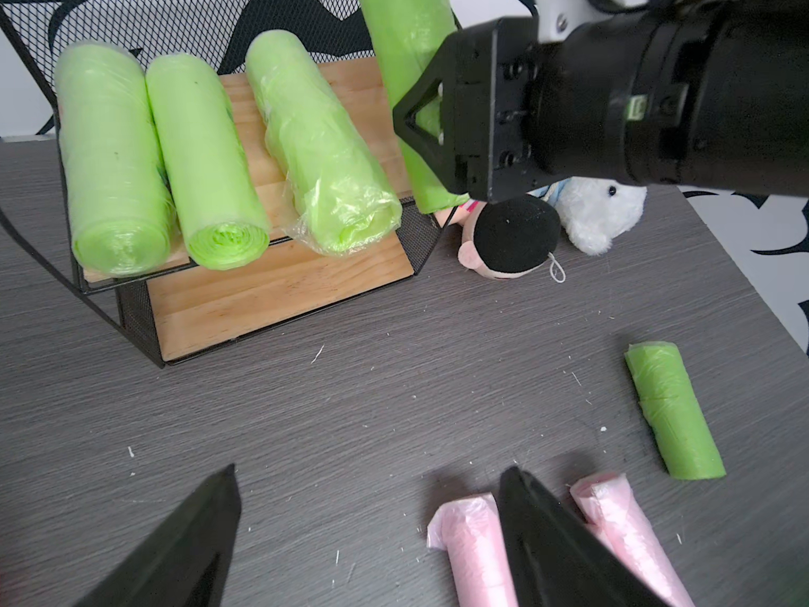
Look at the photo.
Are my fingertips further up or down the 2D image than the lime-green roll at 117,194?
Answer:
Down.
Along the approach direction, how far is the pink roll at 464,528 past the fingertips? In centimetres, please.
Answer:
12.3 centimeters.
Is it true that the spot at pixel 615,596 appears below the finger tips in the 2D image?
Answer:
Yes.
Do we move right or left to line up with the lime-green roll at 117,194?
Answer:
Left.
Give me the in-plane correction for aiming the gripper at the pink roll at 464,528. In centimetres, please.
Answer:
Right by 8.6 centimeters, then down by 21.6 centimeters.
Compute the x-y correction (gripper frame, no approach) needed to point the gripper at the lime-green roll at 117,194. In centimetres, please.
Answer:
Left by 12.8 centimeters, then up by 4.7 centimeters.
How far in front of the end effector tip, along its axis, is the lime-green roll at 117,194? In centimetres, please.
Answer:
12.5 centimeters.
